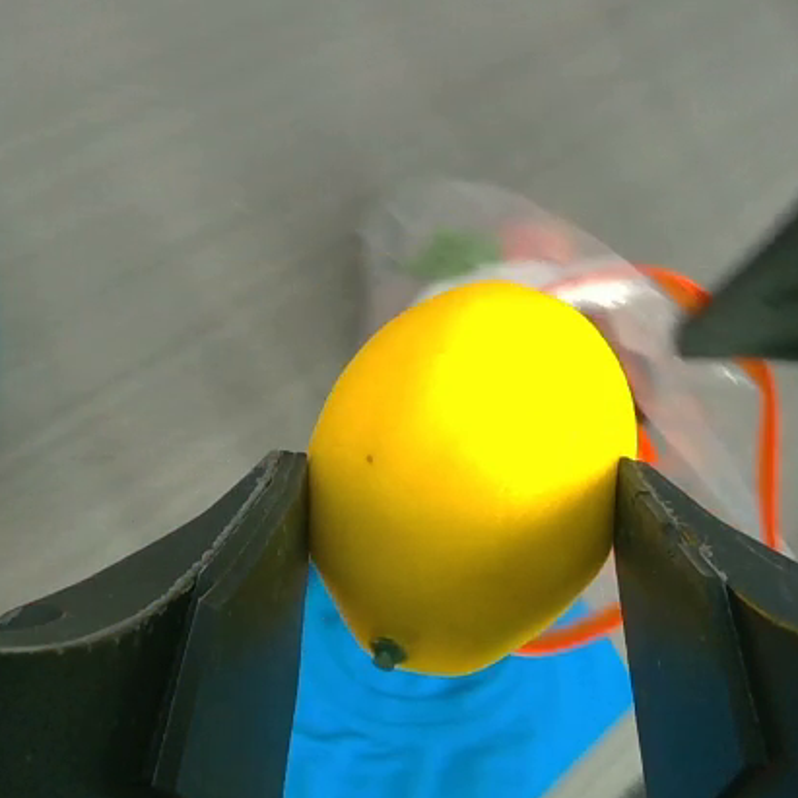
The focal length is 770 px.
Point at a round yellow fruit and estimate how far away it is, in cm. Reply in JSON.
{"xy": [472, 435], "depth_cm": 12.0}
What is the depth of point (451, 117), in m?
0.502
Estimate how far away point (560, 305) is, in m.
0.143
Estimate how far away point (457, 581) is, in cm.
11.8
